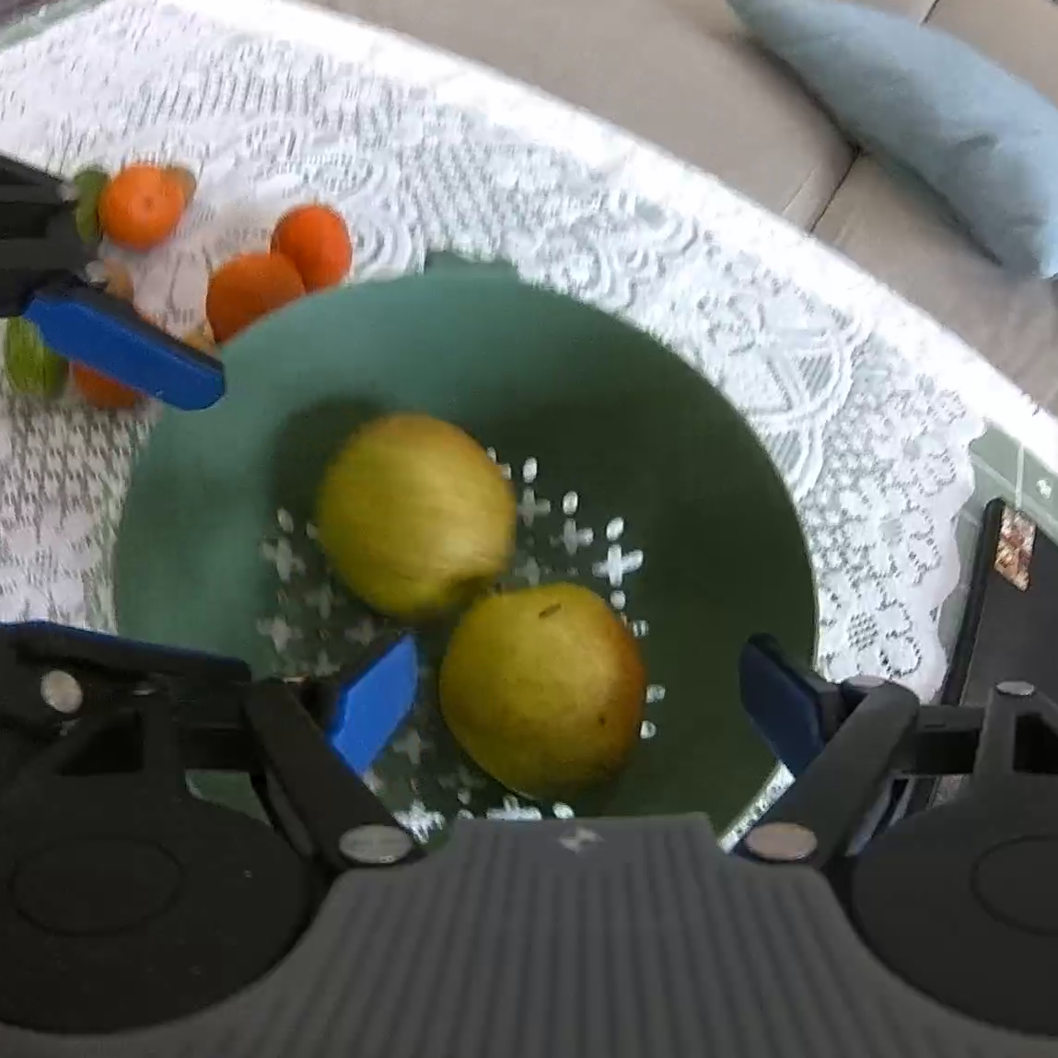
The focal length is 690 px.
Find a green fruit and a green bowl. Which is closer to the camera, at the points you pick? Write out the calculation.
Green fruit: at (541, 686), depth ~ 18.3 cm
Green bowl: at (613, 440), depth ~ 24.5 cm
Comparison: 18.3 < 24.5
Closer: green fruit
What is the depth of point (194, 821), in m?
0.05
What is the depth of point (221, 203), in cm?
33.1
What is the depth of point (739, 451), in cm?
21.8
